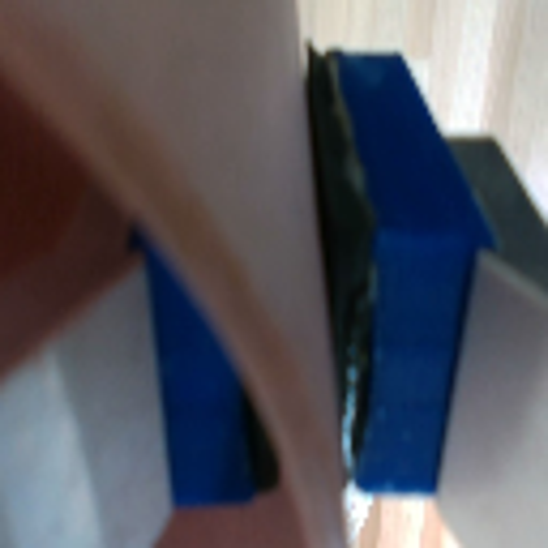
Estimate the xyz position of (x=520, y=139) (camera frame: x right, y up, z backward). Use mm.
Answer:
(293, 120, -637)

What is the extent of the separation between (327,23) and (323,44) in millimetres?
18

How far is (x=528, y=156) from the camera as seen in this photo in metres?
0.643

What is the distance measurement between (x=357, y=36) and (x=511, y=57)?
175 millimetres

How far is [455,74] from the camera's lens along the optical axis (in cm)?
61.5

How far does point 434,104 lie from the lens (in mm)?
630

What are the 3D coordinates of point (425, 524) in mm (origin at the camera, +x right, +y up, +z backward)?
(243, -302, -855)

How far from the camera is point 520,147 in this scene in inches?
25.20

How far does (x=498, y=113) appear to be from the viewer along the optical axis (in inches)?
24.71

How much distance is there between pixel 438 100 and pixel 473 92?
3.8 centimetres

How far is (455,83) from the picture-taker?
0.619m

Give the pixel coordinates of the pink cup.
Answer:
[246,194]

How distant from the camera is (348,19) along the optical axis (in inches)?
23.70

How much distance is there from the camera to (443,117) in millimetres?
635
